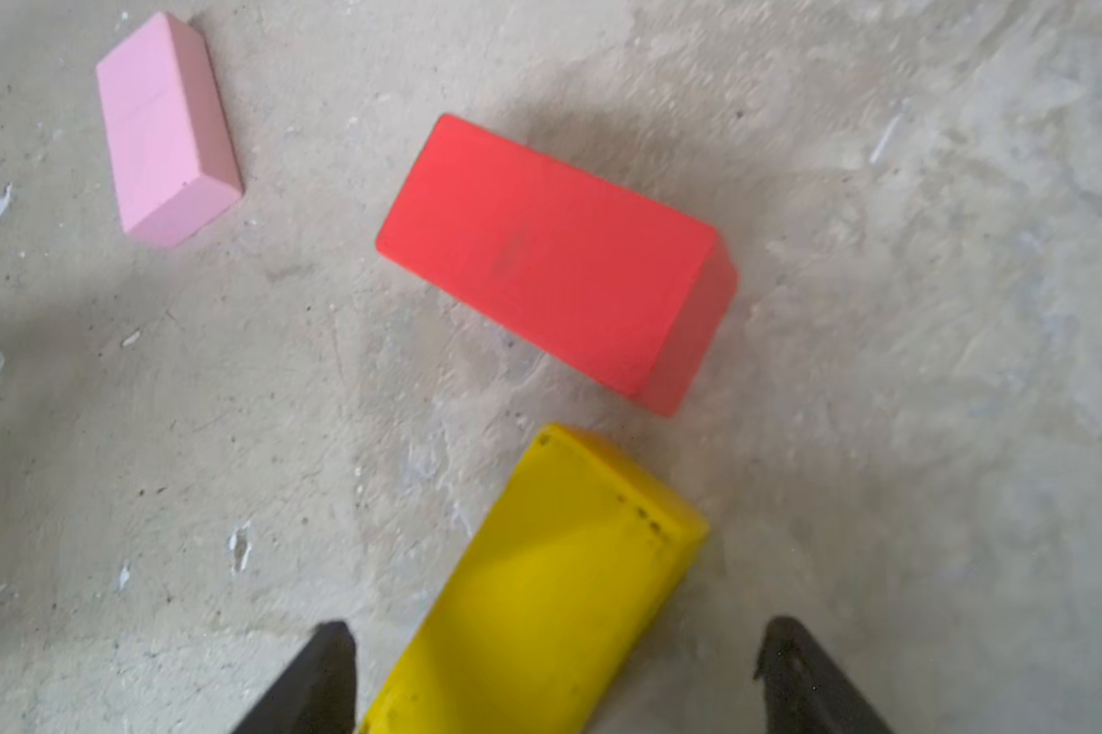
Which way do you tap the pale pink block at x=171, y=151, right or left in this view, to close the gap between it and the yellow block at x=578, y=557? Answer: Right.
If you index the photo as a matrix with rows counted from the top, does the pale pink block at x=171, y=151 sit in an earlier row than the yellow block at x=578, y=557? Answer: Yes.
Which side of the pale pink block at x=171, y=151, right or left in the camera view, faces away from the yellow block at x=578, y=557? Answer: Left.
